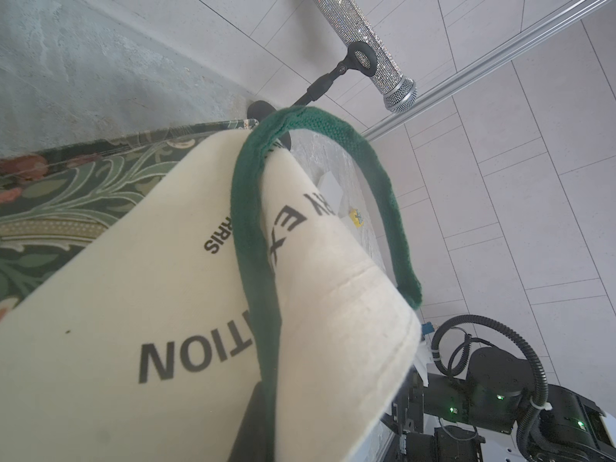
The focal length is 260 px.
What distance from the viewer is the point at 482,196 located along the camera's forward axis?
0.781 m

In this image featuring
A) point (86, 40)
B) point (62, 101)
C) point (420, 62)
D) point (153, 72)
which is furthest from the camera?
point (420, 62)

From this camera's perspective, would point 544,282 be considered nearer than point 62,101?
No

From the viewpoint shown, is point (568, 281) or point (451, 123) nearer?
point (568, 281)

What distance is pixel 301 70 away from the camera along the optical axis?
54.2 cm

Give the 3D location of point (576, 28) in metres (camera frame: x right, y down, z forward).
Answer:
(0.582, -0.414, 0.659)

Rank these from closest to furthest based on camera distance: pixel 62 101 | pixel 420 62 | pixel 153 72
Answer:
pixel 62 101
pixel 153 72
pixel 420 62

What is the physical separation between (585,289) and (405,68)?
25.40 inches

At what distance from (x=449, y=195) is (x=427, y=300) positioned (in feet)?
1.054

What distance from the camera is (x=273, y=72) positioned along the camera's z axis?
521 mm

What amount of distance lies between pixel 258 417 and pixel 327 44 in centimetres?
57.6

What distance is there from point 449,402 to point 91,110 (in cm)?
58.4

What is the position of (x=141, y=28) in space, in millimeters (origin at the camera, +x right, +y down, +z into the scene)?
(-235, -267, 350)

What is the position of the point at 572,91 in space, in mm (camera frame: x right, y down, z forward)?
(592, -294, 671)

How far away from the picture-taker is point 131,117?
0.295 m

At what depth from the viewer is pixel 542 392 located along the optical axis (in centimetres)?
33.9

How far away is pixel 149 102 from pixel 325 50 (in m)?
0.350

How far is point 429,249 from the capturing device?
34.38 inches

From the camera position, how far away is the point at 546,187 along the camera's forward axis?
70.6 cm

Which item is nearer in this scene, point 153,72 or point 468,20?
point 153,72

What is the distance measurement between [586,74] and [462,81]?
0.228 m

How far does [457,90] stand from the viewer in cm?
78.0

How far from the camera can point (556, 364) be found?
2.347ft
